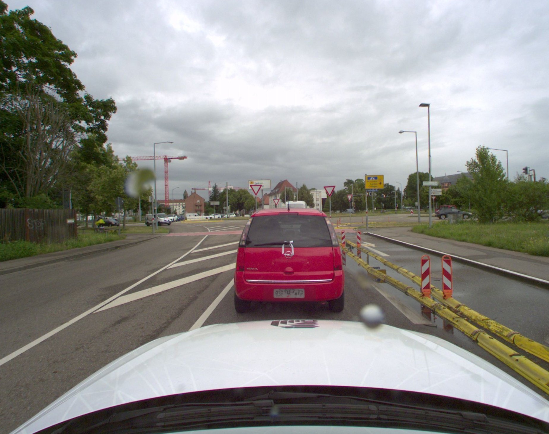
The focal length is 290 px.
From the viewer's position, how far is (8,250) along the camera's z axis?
11865 millimetres

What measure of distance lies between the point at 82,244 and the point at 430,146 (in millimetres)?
21295

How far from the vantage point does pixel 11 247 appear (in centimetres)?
1211

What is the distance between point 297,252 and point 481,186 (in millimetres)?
22517

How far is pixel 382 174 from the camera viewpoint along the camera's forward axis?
897 inches

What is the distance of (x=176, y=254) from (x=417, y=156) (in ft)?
88.2

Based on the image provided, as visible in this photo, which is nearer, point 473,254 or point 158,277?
point 158,277

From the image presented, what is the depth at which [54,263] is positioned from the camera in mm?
11546

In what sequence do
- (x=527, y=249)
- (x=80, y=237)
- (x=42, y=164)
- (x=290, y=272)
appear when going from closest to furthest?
(x=290, y=272) → (x=527, y=249) → (x=42, y=164) → (x=80, y=237)

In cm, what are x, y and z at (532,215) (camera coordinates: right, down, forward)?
(1854, -12, 1946)

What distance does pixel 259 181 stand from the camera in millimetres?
23375

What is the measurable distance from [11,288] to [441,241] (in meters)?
14.5

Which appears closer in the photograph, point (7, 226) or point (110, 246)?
point (7, 226)

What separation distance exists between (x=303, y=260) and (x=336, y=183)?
1547 centimetres

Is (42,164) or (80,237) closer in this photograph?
(42,164)

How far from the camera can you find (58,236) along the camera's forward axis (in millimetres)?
15560

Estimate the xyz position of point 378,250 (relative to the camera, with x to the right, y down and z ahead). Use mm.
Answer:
(4203, 1300, 11266)

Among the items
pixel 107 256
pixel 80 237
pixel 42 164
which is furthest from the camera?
pixel 80 237

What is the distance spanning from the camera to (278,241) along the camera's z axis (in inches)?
158

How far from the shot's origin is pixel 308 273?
3.96 meters

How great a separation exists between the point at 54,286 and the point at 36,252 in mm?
7952

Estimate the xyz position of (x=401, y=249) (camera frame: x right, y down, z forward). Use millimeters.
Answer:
(5140, 1286, 11269)

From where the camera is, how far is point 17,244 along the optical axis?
12.8 m
